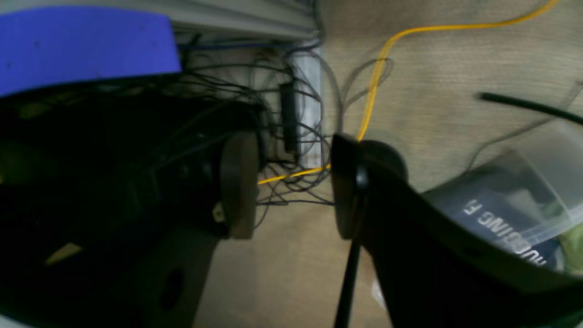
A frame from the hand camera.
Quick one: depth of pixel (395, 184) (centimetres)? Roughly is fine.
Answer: 8
